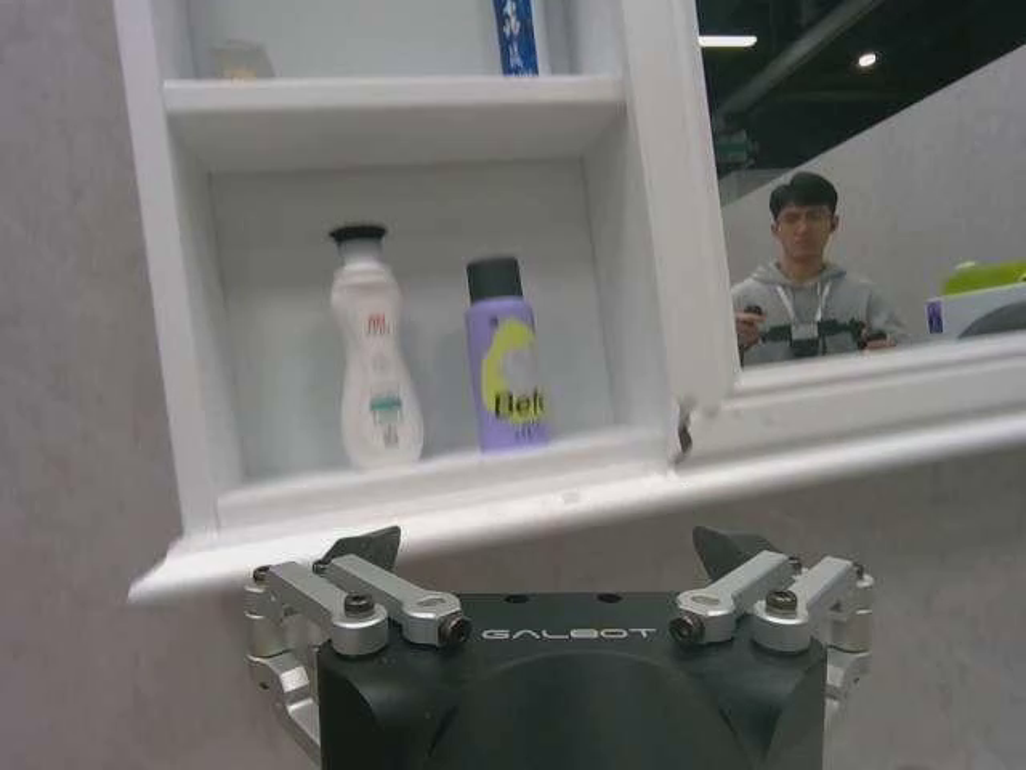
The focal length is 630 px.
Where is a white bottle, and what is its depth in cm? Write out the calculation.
Pixel: (382, 424)
Endpoints: (365, 225), (385, 463)
Size in the image = √((385 - 365)² + (463 - 225)²) = 239 px
Actual size ≈ 15.0 cm
Distance from the camera = focal length · actual size / size in the image = 630 · 15.0 / 239 = 39.5 cm
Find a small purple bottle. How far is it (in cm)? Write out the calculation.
Pixel: (500, 320)
Endpoints: (491, 257), (515, 446)
Size in the image = √((515 - 491)² + (446 - 257)²) = 191 px
Actual size ≈ 12.3 cm
Distance from the camera = focal length · actual size / size in the image = 630 · 12.3 / 191 = 40.6 cm
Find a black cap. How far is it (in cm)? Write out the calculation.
Pixel: (492, 276)
Endpoints: (469, 281), (518, 274)
Size in the image = √((518 - 469)² + (281 - 274)²) = 49 px
Actual size ≈ 3.3 cm
Distance from the camera = focal length · actual size / size in the image = 630 · 3.3 / 49 = 42.4 cm
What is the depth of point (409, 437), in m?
0.388
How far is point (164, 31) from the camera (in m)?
0.351
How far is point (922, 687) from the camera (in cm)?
56.3
